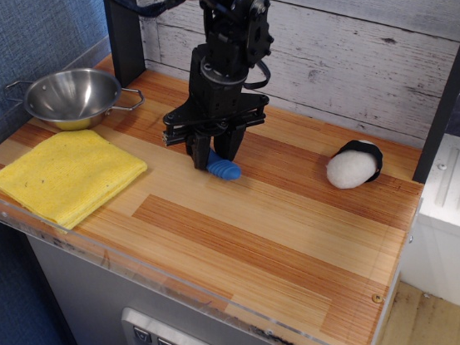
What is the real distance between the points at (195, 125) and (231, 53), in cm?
8.2
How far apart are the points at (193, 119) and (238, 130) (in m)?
0.048
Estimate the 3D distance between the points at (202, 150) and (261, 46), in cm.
11.1
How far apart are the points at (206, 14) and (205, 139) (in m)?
0.111
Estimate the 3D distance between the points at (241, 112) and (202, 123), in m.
0.037
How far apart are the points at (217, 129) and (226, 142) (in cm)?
2.6
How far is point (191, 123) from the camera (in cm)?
44.6
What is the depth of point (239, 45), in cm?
38.3
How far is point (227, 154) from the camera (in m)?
0.491
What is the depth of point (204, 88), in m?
0.431
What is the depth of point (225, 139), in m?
0.487
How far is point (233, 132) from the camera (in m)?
0.466
